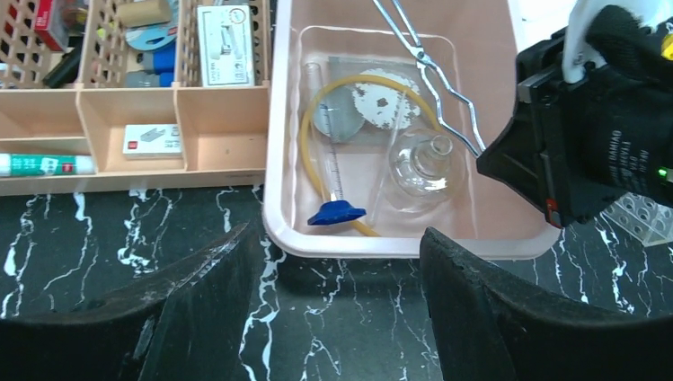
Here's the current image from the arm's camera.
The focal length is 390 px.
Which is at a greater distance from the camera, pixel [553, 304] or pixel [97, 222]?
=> Pixel [97, 222], I'd say.
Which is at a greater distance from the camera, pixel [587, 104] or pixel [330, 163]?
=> Pixel [330, 163], I'd say.
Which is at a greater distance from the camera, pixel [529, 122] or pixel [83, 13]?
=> Pixel [83, 13], I'd say.
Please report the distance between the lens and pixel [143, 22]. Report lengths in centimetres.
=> Estimated at 42 centimetres.
